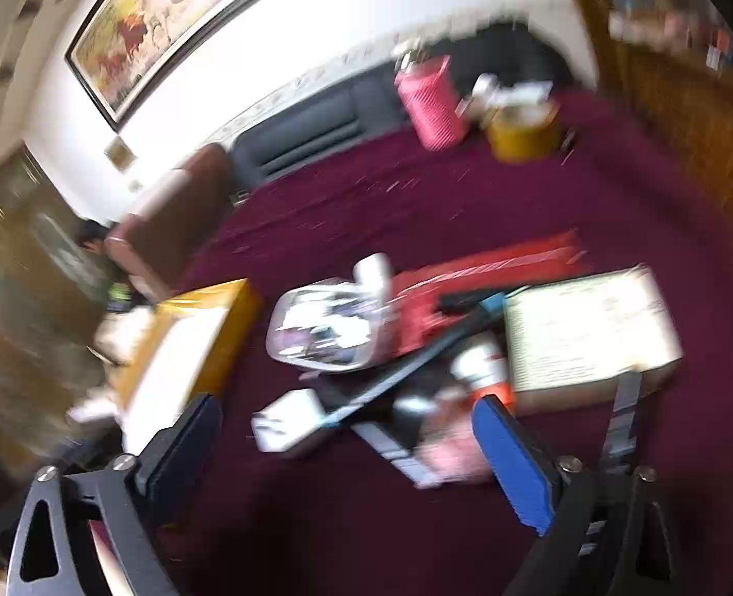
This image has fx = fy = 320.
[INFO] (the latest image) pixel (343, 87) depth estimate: 1.283 m
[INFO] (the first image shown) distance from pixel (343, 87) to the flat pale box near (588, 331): 1.549 m
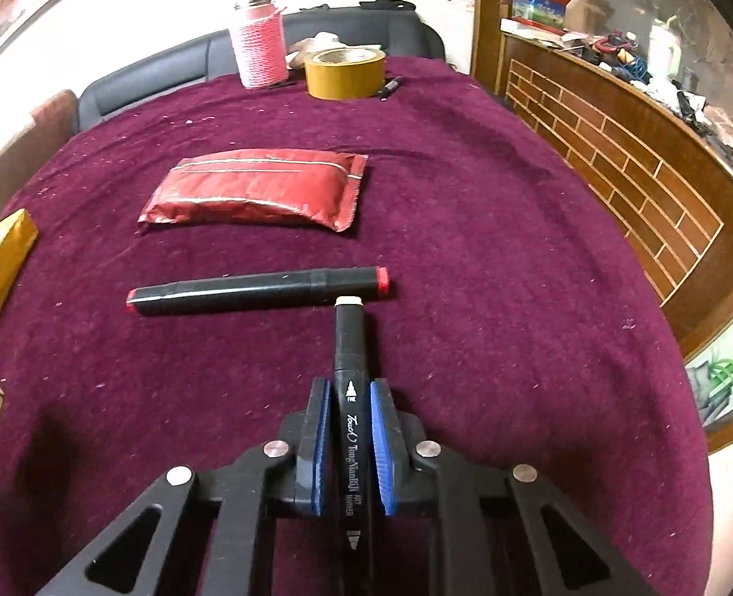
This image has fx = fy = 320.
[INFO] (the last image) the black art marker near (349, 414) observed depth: 0.109 m
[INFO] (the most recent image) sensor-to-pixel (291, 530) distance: 0.094 m
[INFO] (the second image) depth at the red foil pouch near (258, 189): 0.185 m
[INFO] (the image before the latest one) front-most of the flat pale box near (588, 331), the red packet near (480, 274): The flat pale box
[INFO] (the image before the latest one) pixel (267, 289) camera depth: 0.408 m
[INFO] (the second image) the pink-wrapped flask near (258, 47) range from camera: 0.341 m
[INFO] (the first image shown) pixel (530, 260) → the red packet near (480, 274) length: 0.044 m
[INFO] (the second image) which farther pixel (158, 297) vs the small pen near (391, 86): The small pen near (391, 86)
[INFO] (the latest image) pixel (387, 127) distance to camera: 0.284 m
